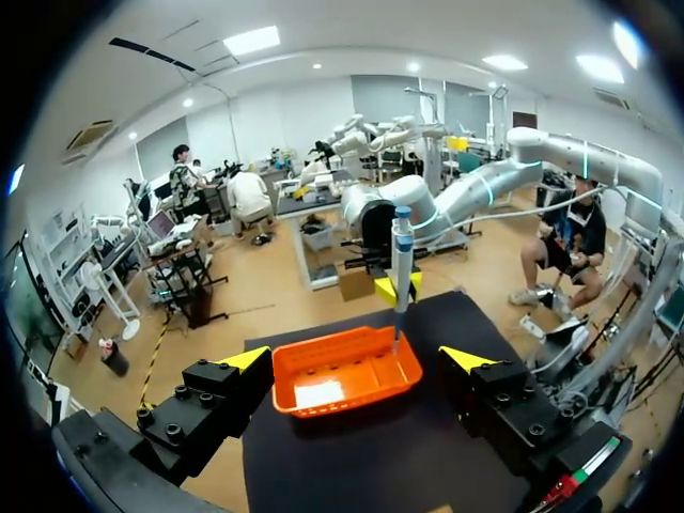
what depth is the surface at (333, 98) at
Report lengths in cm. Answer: 383.6 centimeters
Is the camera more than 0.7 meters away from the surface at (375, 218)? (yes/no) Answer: no
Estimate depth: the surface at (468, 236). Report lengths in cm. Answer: 241.9 centimeters
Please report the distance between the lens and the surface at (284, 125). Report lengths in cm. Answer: 389.2 centimeters
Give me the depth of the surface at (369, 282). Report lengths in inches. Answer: 69.3 inches
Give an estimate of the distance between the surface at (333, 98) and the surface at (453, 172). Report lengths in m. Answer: 3.401 meters
